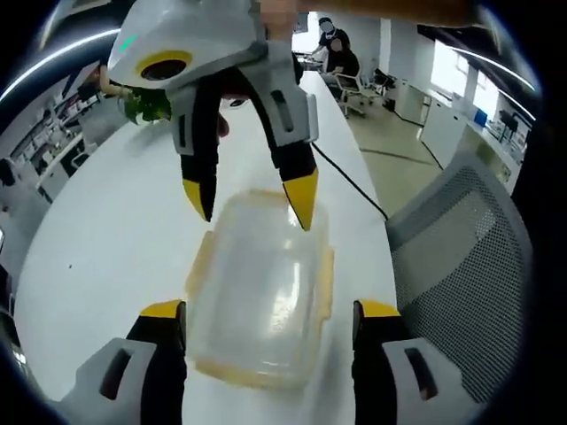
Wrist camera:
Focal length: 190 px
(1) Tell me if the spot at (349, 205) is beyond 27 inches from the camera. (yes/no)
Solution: no
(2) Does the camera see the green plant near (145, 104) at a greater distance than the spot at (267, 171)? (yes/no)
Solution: yes
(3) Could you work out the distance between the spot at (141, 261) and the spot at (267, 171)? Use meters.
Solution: 0.266 meters
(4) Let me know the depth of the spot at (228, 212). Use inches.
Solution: 10.9 inches
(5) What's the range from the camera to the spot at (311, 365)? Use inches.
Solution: 5.7 inches
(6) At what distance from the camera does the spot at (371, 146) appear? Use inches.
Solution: 78.8 inches
